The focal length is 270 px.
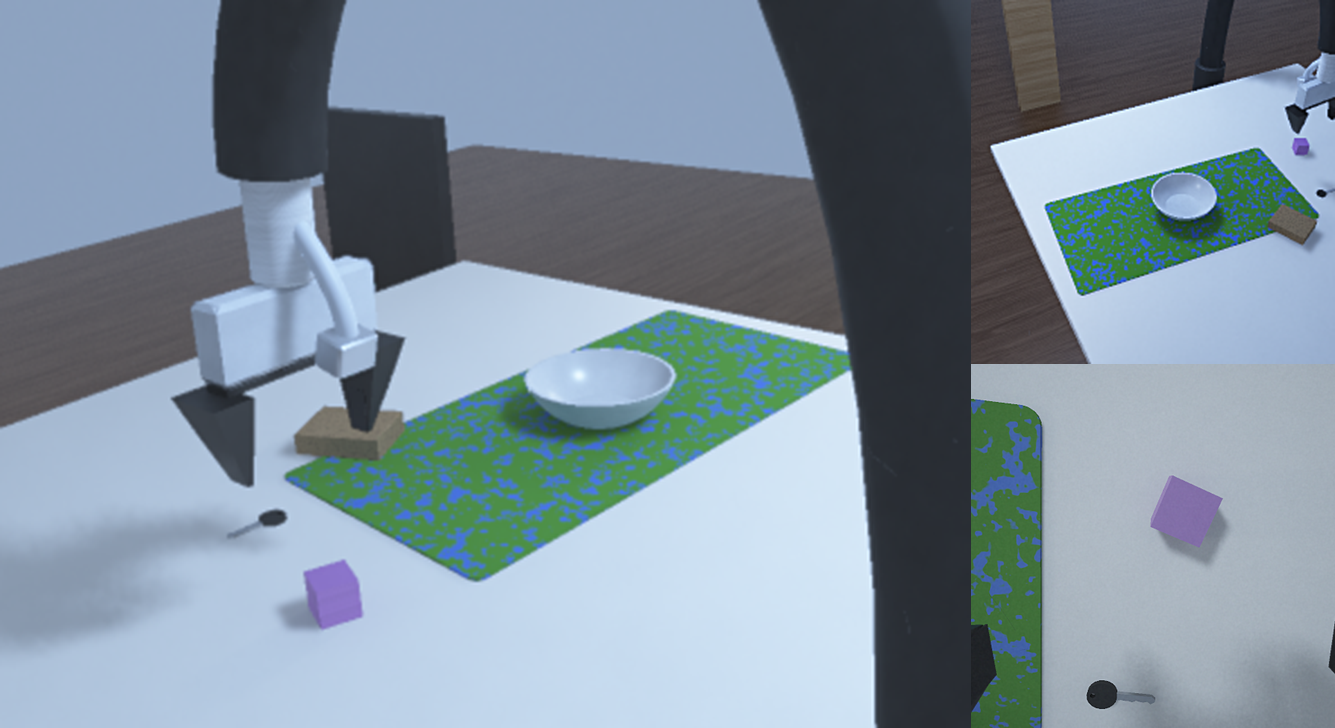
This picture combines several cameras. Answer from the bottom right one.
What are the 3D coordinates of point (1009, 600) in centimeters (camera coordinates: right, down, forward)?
(-9.5, 3.6, 18.7)

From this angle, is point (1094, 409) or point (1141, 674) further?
point (1141, 674)

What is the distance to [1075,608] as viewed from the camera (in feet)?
0.63

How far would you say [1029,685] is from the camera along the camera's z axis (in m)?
0.20

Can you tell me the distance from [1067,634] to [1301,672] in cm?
17.8

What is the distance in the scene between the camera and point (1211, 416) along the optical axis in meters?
0.16

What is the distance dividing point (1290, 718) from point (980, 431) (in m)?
0.30

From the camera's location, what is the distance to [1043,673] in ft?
0.67

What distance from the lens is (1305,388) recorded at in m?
0.16

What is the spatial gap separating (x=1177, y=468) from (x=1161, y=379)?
5.0 cm

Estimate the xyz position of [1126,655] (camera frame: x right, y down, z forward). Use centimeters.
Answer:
(-1.9, 8.0, 20.1)

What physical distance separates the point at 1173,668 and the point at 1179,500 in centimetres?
12.9

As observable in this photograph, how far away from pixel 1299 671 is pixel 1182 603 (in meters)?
0.11

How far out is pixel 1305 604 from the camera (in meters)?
0.19

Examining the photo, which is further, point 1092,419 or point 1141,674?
point 1141,674

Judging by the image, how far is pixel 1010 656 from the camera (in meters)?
0.20

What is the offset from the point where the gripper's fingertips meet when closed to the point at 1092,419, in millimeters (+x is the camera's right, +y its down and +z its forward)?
(-39, -104, 82)

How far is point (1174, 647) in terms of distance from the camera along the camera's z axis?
0.655 feet

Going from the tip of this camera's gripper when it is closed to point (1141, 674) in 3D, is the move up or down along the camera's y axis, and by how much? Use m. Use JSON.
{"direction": "down", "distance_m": 0.066}

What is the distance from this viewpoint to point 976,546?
17.8 cm

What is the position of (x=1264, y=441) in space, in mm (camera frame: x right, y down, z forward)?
(69, -64, 166)

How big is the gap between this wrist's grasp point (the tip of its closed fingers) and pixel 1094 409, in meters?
0.14

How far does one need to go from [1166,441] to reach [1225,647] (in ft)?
0.49
